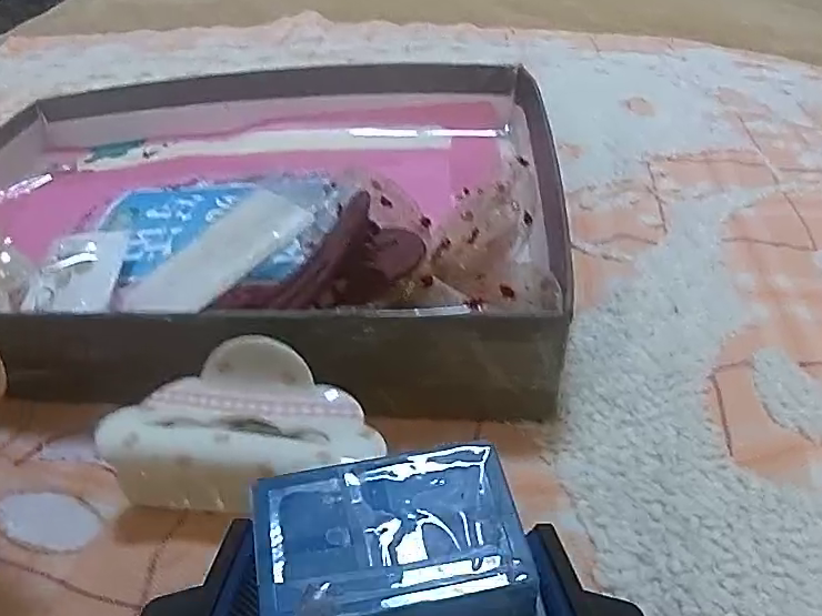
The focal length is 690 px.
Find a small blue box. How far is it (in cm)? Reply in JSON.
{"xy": [394, 571], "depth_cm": 9.5}
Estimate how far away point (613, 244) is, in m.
0.261
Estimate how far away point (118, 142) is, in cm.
38.1
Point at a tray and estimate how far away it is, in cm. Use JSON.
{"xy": [418, 366], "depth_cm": 18.8}
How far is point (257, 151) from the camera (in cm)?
35.1
